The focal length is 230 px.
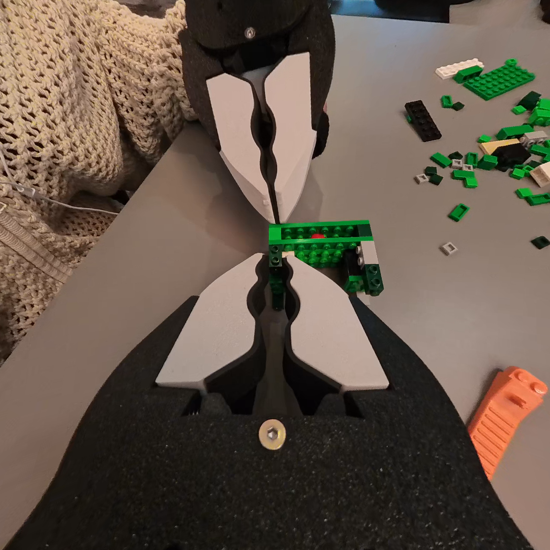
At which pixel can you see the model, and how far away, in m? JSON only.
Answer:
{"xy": [275, 221], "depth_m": 0.151}

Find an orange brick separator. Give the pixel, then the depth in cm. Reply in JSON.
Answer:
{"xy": [506, 416], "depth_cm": 12.3}

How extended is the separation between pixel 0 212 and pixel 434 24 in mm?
501

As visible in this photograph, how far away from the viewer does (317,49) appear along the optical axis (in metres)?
0.13

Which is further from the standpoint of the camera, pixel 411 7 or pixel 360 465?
pixel 411 7

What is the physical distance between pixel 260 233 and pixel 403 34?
0.34m

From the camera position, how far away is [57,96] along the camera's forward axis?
0.18 meters

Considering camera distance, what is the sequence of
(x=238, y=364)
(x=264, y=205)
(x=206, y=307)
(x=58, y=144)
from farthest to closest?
(x=58, y=144), (x=264, y=205), (x=206, y=307), (x=238, y=364)

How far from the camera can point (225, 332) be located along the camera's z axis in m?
0.08

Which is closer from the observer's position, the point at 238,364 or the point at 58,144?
the point at 238,364

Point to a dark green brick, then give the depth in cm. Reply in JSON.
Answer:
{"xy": [275, 261], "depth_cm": 13.8}

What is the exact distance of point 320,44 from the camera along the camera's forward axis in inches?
4.94

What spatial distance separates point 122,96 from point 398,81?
29.6 centimetres

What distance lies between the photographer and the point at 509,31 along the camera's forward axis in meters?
0.28

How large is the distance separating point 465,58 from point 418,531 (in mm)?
419

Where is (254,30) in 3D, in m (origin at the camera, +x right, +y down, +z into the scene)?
(-0.011, -0.134, 0.127)

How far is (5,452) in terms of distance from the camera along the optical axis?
0.442 ft

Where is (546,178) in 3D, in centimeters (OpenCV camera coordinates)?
(21.7, -7.7, 18.4)

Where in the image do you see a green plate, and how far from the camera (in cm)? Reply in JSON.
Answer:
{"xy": [500, 78], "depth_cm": 24.2}

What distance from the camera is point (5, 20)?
6.34 inches

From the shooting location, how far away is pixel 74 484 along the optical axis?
0.04 meters
